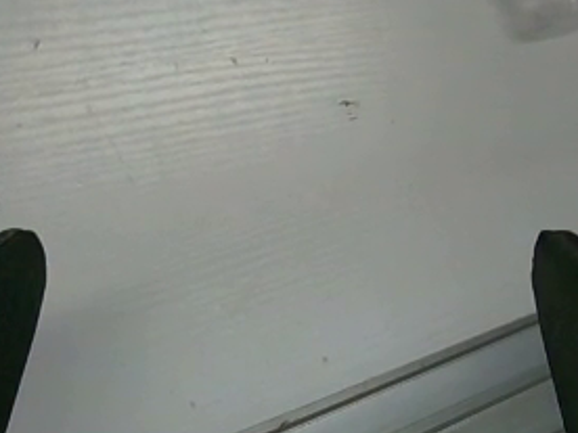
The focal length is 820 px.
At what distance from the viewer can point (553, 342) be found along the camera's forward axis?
0.138 meters

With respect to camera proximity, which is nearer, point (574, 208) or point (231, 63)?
point (231, 63)

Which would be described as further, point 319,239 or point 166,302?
point 319,239

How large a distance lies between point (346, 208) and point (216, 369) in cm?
8.4

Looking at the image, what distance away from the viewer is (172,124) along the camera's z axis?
31.1cm

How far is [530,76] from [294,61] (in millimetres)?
126

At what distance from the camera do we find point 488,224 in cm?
37.7

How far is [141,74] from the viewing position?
306 millimetres

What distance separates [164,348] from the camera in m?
0.313

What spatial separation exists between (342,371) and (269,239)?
0.065 meters

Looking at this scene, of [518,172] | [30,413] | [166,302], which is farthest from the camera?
[518,172]

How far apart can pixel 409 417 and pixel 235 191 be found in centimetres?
12.7

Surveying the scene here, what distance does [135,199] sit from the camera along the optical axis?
0.306m

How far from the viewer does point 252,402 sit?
329 mm

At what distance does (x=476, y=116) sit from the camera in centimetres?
37.2

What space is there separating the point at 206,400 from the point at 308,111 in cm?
12.1

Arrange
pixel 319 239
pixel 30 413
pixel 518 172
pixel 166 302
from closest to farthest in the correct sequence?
pixel 30 413 < pixel 166 302 < pixel 319 239 < pixel 518 172

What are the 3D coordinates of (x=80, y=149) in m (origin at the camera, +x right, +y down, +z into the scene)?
(-0.075, -0.024, 0.297)

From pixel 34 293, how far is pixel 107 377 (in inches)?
6.28

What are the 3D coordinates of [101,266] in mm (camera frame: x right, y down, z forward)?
(-68, 18, 302)

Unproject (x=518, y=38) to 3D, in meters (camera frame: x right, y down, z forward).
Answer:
(0.110, -0.085, 0.383)

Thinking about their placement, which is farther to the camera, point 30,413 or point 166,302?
point 166,302

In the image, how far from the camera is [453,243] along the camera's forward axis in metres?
0.368
